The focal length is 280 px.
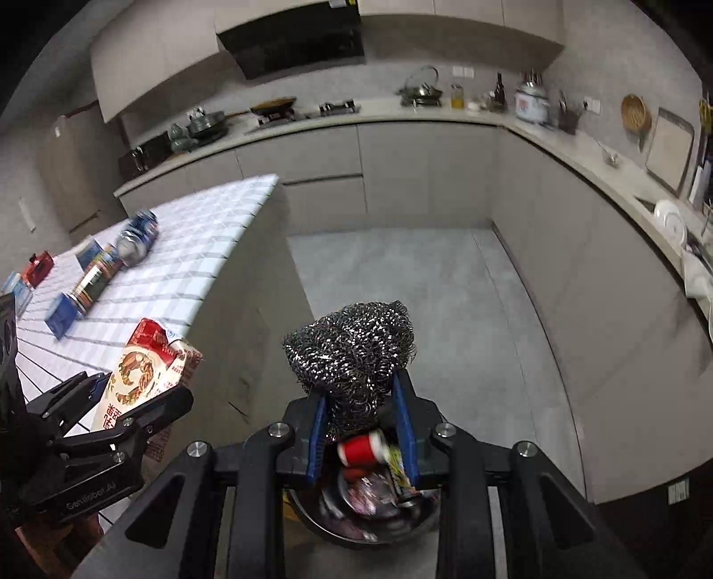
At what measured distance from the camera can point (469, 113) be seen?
120.9 centimetres

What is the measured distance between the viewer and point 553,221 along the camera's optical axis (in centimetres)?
90.2

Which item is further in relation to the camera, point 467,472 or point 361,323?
point 361,323

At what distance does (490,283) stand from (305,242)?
1.213 m

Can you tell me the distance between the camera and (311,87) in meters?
1.454

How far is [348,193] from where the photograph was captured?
5.222ft

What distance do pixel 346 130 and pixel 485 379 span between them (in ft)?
4.673

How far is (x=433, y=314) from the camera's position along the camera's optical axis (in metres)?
1.282

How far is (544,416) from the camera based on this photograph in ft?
2.821

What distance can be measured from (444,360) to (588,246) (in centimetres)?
75.5

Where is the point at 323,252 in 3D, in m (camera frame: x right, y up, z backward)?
(-0.222, 0.345, -1.717)

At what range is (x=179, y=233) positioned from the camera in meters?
0.390

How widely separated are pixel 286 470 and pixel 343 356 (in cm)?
6.2

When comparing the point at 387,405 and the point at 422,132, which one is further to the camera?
the point at 422,132

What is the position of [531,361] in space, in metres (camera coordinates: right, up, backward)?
(0.778, -0.247, -1.033)

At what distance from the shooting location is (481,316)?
1240 mm

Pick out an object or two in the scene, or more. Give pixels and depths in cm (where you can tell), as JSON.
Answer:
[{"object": "steel-wool scourer", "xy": [352, 351], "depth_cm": 12.4}, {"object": "trash bin", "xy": [347, 532]}]

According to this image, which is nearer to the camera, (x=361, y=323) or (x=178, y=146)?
(x=361, y=323)
